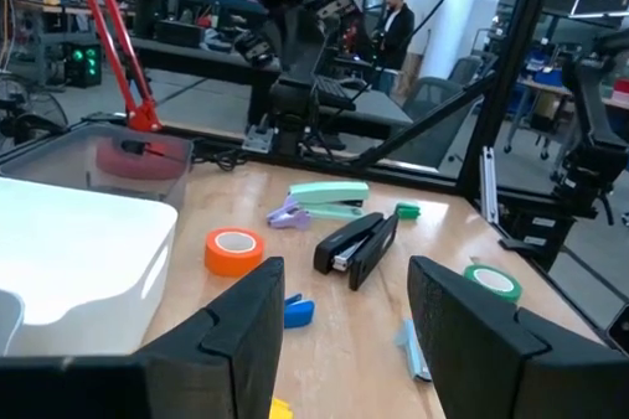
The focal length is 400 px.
| axial distance tip to the stapler at (x=356, y=248) (inches) | 12.6 |
| TCP lateral offset to the stapler at (x=356, y=248) (inches; count right as positive) | +1.8 |
